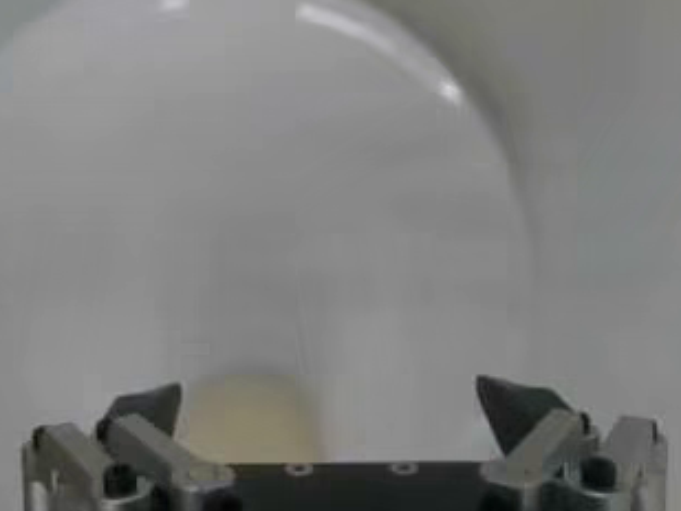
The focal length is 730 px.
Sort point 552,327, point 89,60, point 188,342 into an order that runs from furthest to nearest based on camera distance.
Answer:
point 552,327
point 188,342
point 89,60

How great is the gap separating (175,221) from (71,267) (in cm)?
5.7

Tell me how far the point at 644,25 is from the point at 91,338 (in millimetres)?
356

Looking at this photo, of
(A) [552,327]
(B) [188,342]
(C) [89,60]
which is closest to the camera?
(C) [89,60]

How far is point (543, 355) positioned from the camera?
0.42 m

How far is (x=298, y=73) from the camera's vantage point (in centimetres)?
37.3

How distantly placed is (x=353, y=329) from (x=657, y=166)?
0.667 feet

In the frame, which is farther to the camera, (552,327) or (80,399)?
(552,327)

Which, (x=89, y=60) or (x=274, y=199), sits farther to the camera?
(x=274, y=199)

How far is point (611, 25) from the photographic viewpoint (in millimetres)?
420

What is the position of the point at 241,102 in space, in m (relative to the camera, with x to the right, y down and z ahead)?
(-0.052, -0.079, 0.371)

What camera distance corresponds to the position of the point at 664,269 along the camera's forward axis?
0.43 meters

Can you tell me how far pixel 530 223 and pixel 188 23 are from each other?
216mm

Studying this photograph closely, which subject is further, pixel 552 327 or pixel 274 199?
pixel 552 327

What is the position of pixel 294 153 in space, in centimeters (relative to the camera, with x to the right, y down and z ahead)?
(-2.5, -5.4, 38.0)

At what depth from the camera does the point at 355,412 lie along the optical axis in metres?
0.40

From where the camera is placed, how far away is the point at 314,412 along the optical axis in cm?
39.2

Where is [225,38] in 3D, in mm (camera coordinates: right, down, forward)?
(-58, -110, 362)

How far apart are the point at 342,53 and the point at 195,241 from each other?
12.3 centimetres

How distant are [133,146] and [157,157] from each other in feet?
0.04

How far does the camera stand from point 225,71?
367 millimetres

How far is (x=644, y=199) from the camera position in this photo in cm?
42.9

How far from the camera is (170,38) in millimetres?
355
